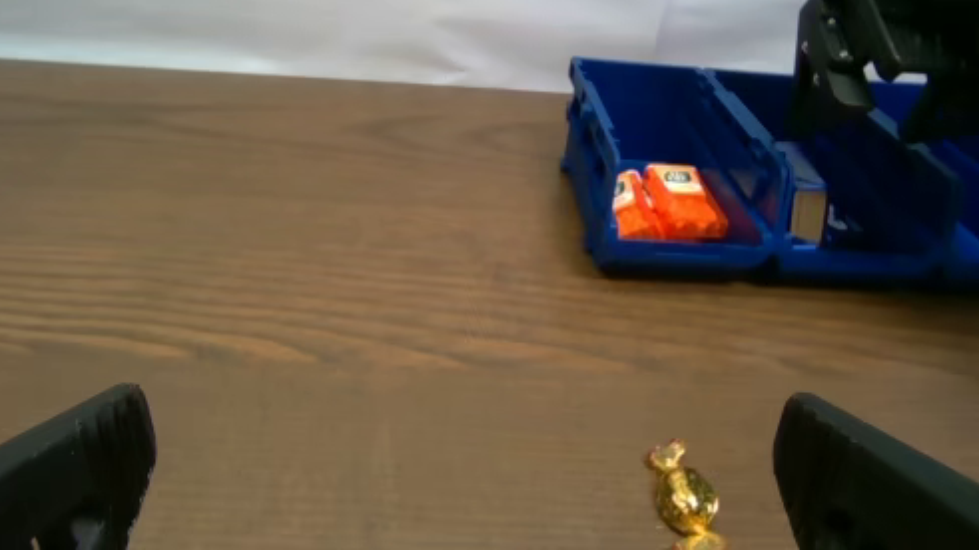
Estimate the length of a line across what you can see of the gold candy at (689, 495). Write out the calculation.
Physical size: about 2.4 cm
Opposite edges: (657, 503), (714, 490)
Size in the image = sqrt((714 - 657)^2 + (503 - 490)^2) = 58 px
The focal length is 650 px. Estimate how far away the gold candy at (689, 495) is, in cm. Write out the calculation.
Distance from the camera = focal length * physical size / size in the image = 650 * 2.4 / 58 = 26.9 cm
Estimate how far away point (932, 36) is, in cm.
29.7
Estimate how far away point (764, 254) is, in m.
0.366
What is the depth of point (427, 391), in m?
0.308
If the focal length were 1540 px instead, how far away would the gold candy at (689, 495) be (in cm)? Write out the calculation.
Distance from the camera = focal length * physical size / size in the image = 1540 * 2.4 / 58 = 63.7 cm
